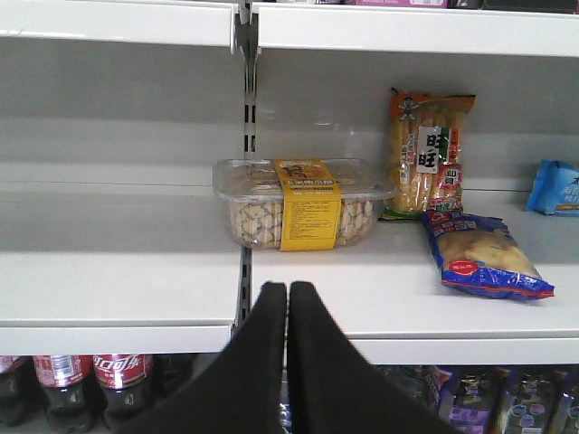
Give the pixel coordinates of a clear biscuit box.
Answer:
(294, 203)

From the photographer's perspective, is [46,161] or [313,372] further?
[46,161]

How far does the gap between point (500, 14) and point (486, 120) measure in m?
0.441

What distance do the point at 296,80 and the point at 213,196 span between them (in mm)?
239

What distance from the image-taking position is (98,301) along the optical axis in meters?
0.481

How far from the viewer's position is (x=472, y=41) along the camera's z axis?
0.336 meters

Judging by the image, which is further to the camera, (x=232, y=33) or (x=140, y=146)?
(x=140, y=146)

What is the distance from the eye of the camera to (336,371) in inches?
2.97

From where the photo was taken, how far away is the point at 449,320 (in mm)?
470

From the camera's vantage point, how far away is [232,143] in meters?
0.740

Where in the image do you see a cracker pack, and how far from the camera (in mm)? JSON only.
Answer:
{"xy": [427, 154], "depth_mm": 682}

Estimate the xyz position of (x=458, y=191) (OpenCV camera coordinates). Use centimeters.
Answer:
(26.1, -1.6, 68.9)

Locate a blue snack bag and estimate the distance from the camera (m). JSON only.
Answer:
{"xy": [479, 258], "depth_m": 0.522}

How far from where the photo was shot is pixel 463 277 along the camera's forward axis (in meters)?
0.495

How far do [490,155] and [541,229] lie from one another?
0.149 m

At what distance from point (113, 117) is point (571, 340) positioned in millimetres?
682

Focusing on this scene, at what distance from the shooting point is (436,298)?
0.505 m

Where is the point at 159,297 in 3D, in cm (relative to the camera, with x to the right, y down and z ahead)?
(-14.1, 10.5, 49.2)

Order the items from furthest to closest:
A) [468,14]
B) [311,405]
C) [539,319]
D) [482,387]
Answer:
[482,387] → [539,319] → [468,14] → [311,405]

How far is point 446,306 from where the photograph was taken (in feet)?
1.618
